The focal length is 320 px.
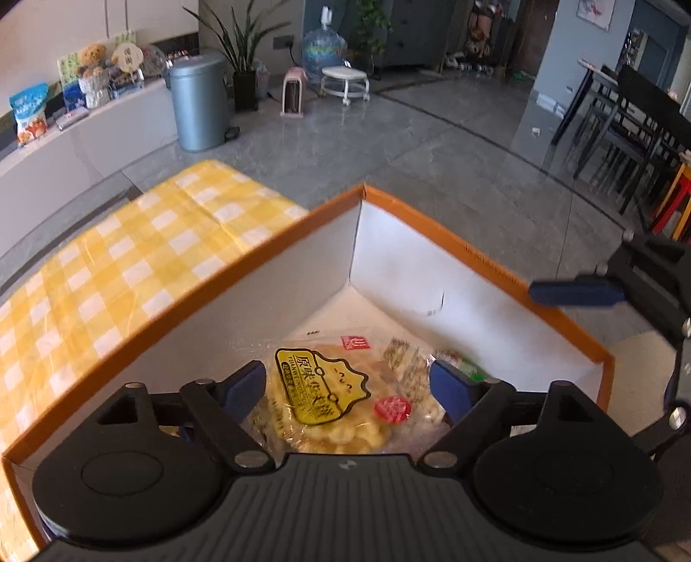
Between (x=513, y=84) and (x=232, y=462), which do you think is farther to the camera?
(x=513, y=84)

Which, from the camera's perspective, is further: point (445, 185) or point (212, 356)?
point (445, 185)

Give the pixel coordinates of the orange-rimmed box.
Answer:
(431, 225)

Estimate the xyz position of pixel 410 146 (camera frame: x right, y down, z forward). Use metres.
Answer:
(0.288, -0.650, 1.342)

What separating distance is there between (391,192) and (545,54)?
11.192 feet

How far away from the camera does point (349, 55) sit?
5.358 ft

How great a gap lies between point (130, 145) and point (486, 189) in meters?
1.516

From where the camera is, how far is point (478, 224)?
3.456ft

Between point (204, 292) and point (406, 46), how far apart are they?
8.560 feet

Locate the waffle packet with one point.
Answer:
(328, 399)

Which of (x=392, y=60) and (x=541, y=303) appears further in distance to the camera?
(x=392, y=60)

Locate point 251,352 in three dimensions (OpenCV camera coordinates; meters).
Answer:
(-0.064, 0.042, 0.206)

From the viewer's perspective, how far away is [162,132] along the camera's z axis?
1118 mm

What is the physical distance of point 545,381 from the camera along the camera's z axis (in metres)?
0.195

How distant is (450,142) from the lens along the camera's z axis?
1442 mm

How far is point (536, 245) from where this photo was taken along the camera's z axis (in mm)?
1038

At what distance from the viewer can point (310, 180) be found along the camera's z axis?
109.6 centimetres

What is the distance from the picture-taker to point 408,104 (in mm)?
1714

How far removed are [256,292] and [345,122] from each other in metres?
1.508
